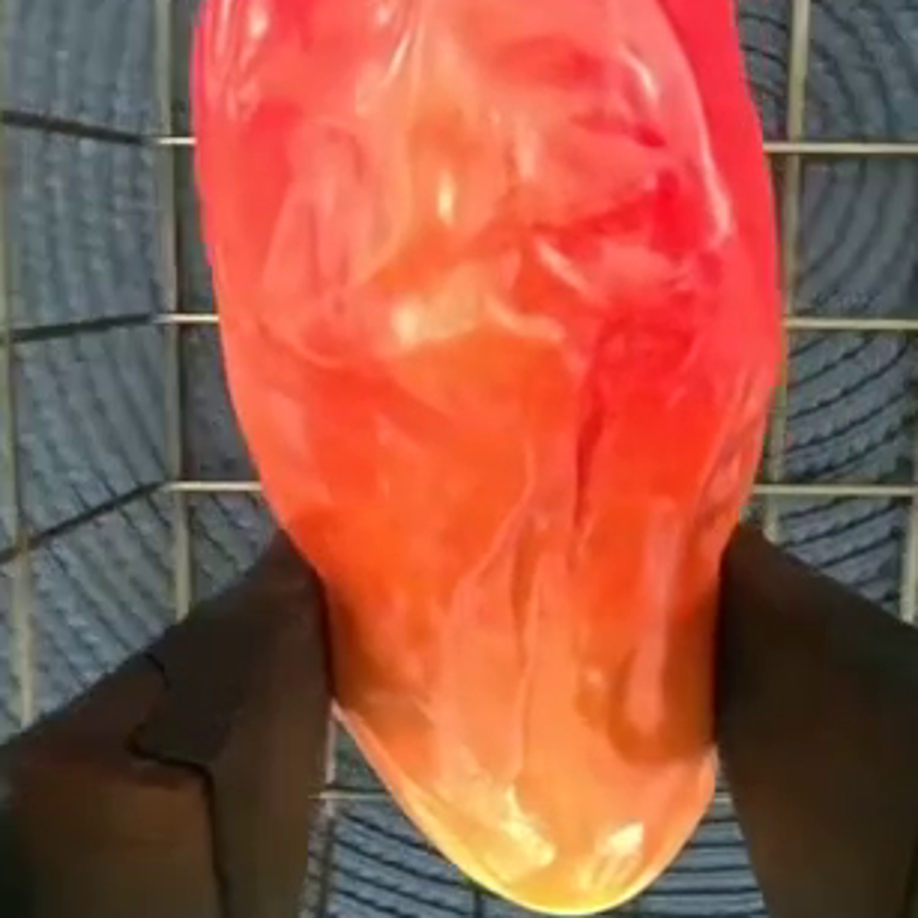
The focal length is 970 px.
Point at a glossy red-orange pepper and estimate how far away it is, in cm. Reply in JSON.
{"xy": [485, 174], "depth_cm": 8.2}
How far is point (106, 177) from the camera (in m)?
0.162
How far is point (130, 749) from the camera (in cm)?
6.0
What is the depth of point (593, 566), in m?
0.089
